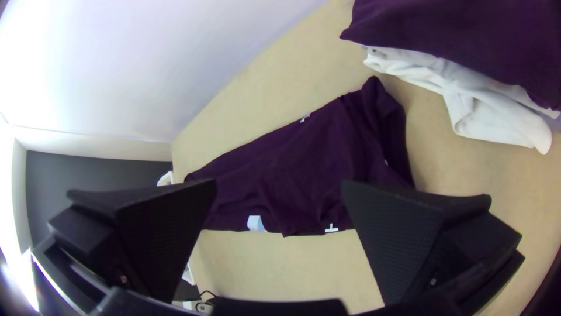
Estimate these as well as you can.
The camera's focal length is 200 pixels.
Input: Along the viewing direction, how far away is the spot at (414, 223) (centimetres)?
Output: The camera is 4.9 cm from the spot at (414, 223).
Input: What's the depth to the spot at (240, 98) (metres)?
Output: 0.481 m, roughly.
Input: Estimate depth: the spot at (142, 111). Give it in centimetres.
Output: I'd say 75.8 cm.
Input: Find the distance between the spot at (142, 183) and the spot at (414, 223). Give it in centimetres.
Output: Around 191.3 cm.
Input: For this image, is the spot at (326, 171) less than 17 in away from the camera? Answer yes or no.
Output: Yes
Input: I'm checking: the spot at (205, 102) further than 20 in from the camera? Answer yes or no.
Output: Yes
